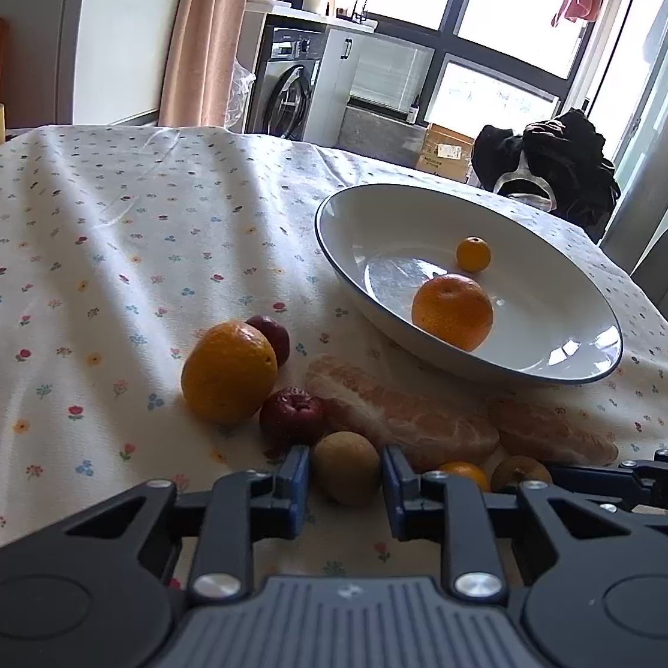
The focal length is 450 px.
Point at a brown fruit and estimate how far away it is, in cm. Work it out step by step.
Location: (346, 465)
Edge pixels: (345, 431), (345, 506)
Size in pixels = 506 − 431 = 75 px
True size ≈ 2.8 cm
Depth = focal length × true size ÷ size in pixels = 450 × 2.8 ÷ 75 = 16.8 cm
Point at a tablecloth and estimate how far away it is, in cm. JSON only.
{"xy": [54, 261], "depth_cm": 21.5}
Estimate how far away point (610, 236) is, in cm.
117.7
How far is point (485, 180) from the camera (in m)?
1.156
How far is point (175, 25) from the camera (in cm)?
84.7
